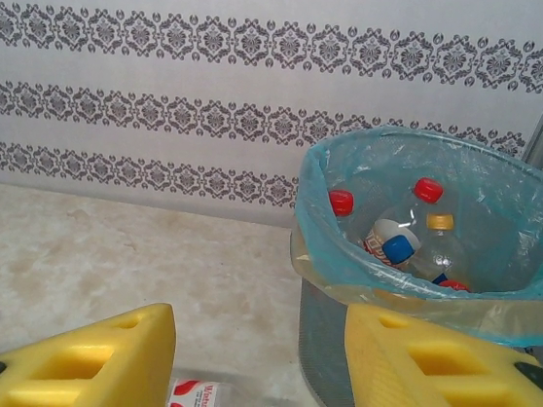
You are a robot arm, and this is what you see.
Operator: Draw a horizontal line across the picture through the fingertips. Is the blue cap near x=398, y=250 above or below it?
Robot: above
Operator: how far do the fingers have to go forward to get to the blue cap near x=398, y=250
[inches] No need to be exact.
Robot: about 11 in
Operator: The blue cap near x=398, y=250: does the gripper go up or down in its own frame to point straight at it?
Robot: down
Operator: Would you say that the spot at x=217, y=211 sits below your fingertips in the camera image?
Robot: no
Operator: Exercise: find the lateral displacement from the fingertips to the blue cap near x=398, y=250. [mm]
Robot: 156 mm to the right
